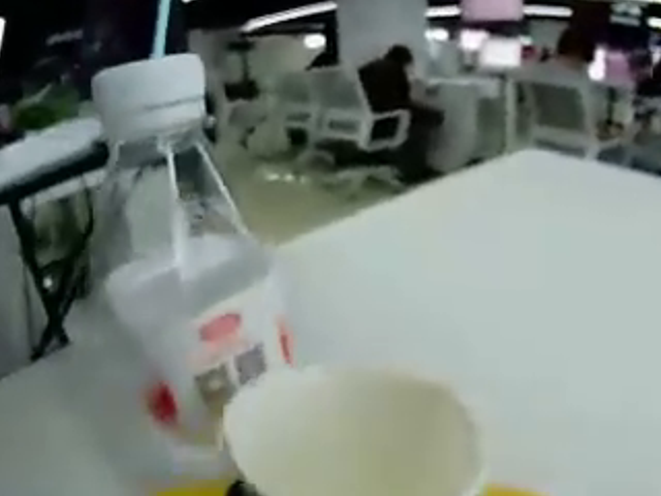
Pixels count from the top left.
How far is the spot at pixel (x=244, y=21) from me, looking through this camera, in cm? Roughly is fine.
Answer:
485 cm
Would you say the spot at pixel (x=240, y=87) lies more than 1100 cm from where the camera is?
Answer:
no
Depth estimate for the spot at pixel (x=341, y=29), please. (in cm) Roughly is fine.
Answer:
503 cm
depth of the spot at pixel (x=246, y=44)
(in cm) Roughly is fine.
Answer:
492 cm
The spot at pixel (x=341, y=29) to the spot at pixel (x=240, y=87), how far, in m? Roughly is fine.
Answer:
1.45 m
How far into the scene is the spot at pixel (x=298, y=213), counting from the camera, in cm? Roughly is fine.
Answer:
279 cm
